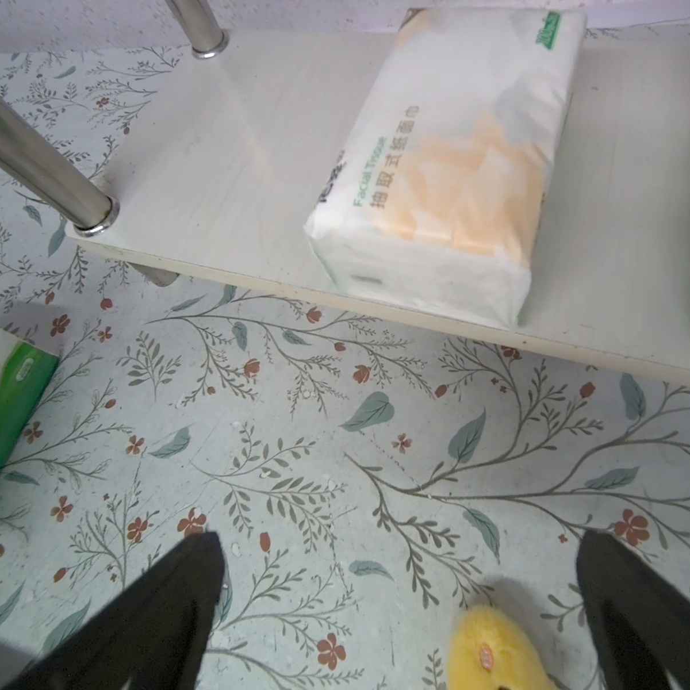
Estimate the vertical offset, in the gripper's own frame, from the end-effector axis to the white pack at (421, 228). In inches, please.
Up: 2.3 inches

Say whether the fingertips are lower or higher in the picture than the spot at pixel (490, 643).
Higher

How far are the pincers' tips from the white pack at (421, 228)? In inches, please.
Approx. 3.8 inches

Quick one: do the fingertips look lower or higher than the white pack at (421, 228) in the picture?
Lower

